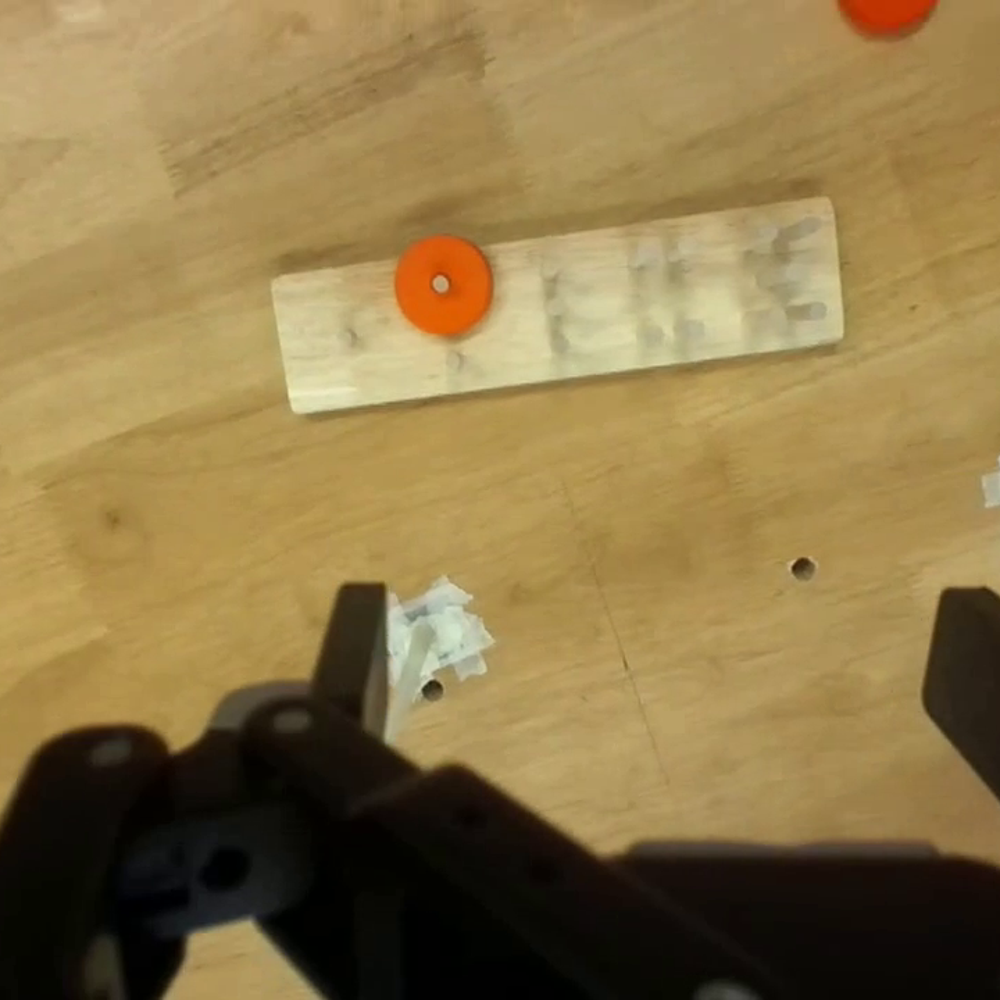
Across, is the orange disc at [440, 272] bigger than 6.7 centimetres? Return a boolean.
false
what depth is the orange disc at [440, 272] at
about 38.8 centimetres
